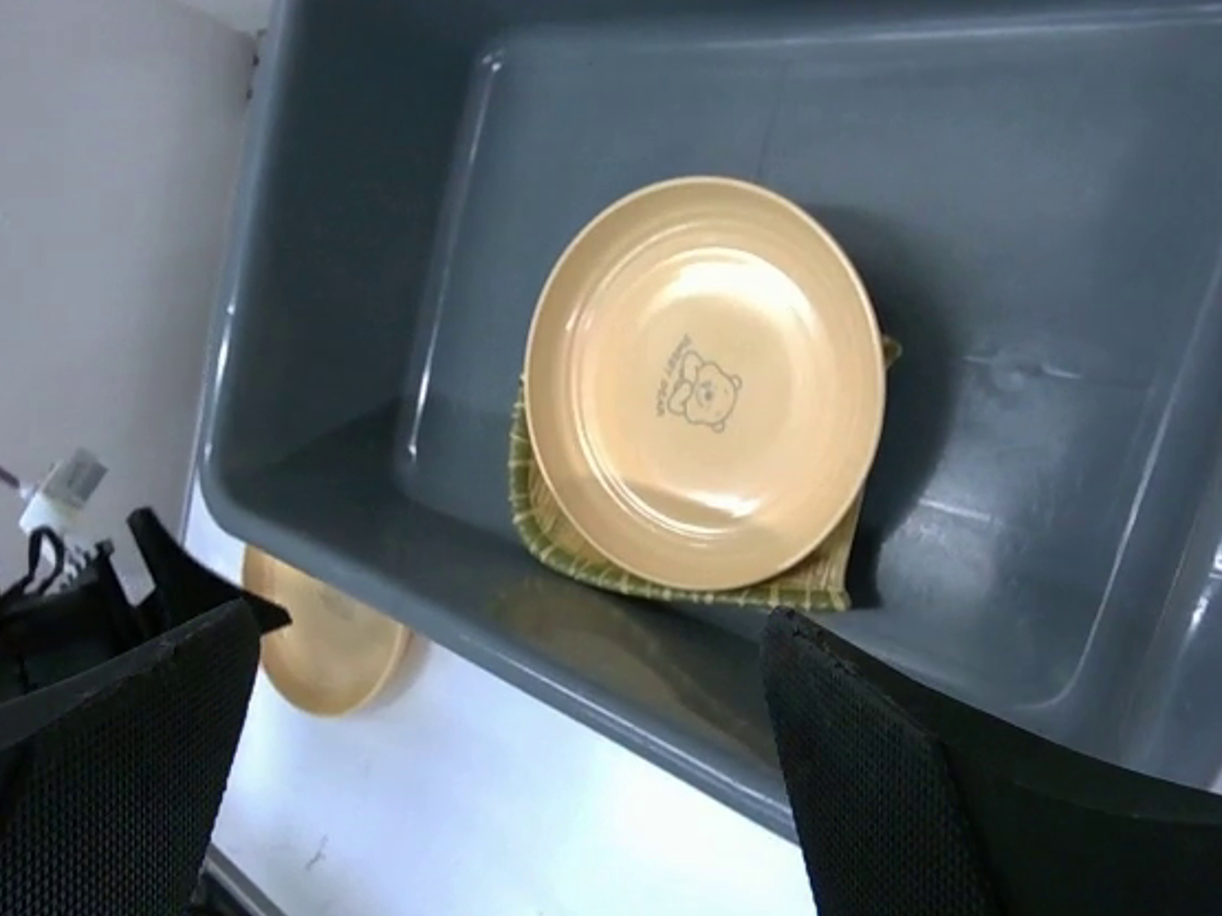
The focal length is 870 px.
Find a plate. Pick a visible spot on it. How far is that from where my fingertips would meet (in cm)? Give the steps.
Where the fingertips would meet: pixel (507, 620), depth: about 14.9 cm
Plate: pixel (705, 382), depth: about 42.6 cm
Ahead = object depth - fingertip depth = 42.6 - 14.9 = 27.7 cm
Right of the fingertips: about 8.7 cm
Down from the fingertips: about -8.2 cm
Total distance = sqrt(ahead^2 + right^2 + down^2) = sqrt(27.7^2 + 8.7^2 + (-8.2)^2) = 30.2 cm
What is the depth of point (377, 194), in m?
0.55
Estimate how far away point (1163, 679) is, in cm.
23.8
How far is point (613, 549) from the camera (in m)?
0.46
